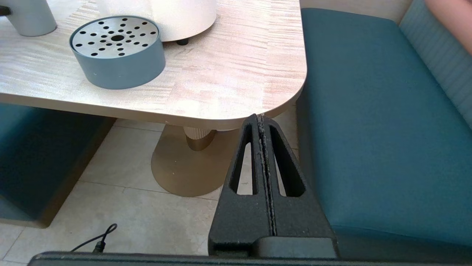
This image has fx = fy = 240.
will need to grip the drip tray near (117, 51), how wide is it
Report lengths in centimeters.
around 11 cm
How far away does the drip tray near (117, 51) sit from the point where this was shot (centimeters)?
around 31 cm
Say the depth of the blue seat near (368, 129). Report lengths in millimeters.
around 675 mm
